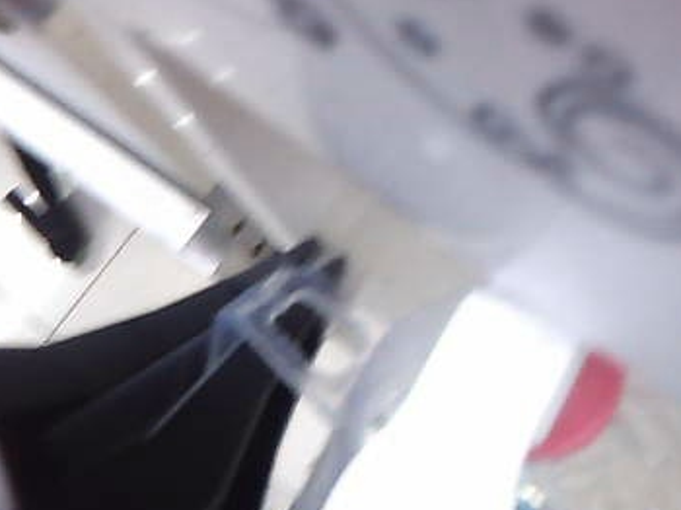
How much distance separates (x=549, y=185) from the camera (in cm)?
6.2

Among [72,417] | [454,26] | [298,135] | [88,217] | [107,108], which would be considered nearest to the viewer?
[454,26]

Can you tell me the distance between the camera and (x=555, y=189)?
6.2 centimetres

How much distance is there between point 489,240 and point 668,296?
0.02 m

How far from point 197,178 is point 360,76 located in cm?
33.9

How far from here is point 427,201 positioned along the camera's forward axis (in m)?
0.08

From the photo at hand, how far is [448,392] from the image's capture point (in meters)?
0.10

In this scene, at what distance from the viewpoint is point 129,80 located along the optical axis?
1.083 ft

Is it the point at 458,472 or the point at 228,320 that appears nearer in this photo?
the point at 458,472

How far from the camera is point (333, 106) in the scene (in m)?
0.08

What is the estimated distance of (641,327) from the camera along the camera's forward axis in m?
0.07

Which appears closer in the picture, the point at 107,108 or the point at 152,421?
the point at 152,421

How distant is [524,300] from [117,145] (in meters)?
0.35

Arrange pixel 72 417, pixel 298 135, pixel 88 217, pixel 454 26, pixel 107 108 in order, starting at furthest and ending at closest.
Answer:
1. pixel 88 217
2. pixel 107 108
3. pixel 72 417
4. pixel 298 135
5. pixel 454 26

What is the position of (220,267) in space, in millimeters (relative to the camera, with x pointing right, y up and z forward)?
(-62, -7, 460)

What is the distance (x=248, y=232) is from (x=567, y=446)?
1.163 ft

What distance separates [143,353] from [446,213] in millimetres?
87

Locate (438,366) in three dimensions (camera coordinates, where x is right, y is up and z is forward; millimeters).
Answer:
(11, -12, 98)

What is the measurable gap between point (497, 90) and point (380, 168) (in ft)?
0.10

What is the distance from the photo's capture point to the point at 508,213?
7.2cm

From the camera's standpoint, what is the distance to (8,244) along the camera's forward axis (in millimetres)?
1141

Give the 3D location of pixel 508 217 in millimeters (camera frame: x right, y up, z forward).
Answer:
(14, 3, 73)

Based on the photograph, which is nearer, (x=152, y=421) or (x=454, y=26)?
(x=454, y=26)
